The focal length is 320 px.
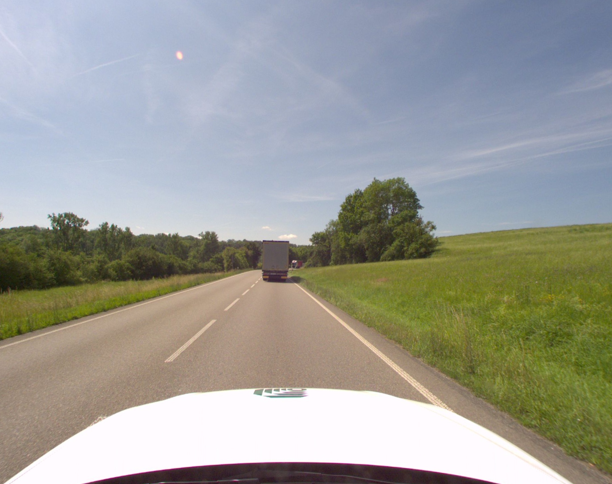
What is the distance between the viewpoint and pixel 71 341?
6069 mm

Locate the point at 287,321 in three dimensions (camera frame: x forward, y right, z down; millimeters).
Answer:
(8560, -519, 2110)

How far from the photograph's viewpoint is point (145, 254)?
233ft

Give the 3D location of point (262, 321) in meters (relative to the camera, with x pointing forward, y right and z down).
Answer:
(8.49, -1.20, 2.11)

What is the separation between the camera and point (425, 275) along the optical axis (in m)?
20.3

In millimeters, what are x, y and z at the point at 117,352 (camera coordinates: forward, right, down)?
(5295, -3326, 1911)

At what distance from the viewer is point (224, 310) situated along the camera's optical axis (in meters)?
10.6

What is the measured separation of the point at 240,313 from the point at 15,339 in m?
5.51

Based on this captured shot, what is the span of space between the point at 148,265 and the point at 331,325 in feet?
237

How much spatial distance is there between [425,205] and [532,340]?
78.2 meters

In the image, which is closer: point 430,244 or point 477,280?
point 477,280

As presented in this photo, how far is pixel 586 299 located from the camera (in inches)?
317

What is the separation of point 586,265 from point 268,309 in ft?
44.2

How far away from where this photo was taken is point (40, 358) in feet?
15.8

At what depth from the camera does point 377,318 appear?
28.8 feet

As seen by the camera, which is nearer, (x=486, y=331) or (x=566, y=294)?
(x=486, y=331)

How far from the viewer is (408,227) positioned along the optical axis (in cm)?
5668

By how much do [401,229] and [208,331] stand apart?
56716mm

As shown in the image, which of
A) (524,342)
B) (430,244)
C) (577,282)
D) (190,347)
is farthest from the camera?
(430,244)

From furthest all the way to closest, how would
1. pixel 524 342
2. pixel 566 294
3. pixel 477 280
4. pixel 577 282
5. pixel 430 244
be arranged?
pixel 430 244
pixel 477 280
pixel 577 282
pixel 566 294
pixel 524 342

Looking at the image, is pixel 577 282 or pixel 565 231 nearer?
pixel 577 282

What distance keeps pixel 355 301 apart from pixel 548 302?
6119 mm

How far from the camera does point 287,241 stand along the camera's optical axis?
3067 cm
